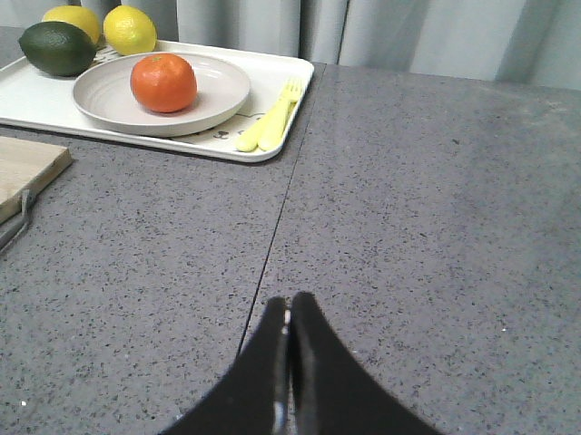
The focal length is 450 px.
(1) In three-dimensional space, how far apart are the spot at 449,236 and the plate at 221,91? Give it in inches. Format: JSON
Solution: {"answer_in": 13.0}
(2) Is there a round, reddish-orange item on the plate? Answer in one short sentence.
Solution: Yes, there is a round, reddish-orange item on the plate.
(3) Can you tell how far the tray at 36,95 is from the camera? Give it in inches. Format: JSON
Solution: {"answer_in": 21.2}
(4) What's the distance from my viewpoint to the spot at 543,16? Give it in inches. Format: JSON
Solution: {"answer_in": 23.8}
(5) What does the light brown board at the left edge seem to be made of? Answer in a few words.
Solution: It looks like wood.
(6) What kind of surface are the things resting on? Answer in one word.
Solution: Countertop
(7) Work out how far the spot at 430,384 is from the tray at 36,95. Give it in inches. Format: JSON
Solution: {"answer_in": 20.7}
